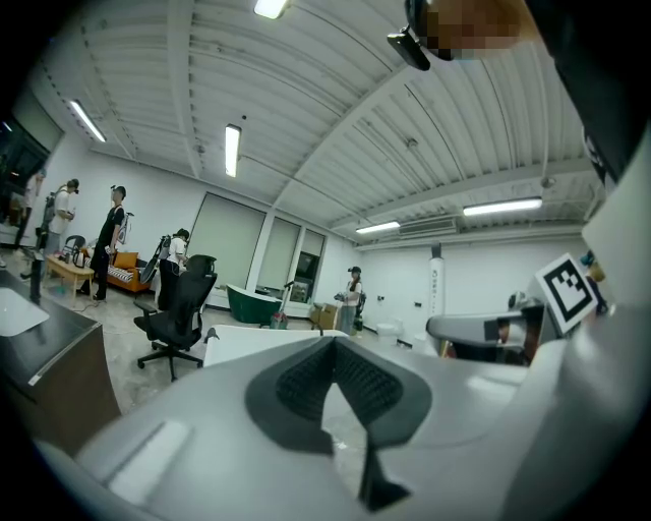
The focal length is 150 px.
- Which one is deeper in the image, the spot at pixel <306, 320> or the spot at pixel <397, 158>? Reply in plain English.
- Comparing the spot at pixel <306, 320> and the spot at pixel <397, 158>, the more distant object is the spot at pixel <306, 320>.
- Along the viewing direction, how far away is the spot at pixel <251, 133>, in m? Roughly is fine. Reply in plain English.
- The spot at pixel <251, 133> sits 1.6m from the camera.
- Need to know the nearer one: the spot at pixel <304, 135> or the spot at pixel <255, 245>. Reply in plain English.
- Between the spot at pixel <255, 245> and the spot at pixel <304, 135>, the nearer to the camera turns out to be the spot at pixel <304, 135>.
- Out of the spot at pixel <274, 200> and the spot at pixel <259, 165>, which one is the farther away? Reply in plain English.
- Of the spot at pixel <274, 200> and the spot at pixel <259, 165>, the more remote from the camera is the spot at pixel <274, 200>.
